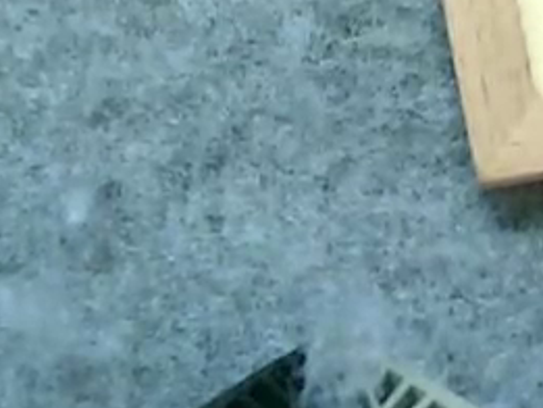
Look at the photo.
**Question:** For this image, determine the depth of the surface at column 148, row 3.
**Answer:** In camera coordinates, the surface at column 148, row 3 has a depth of 5.6 inches.

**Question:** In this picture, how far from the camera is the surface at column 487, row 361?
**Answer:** By my estimate, the surface at column 487, row 361 is 5.0 inches from the camera.

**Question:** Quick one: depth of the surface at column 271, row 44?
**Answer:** The camera sees the surface at column 271, row 44 at a depth of 5.4 inches.

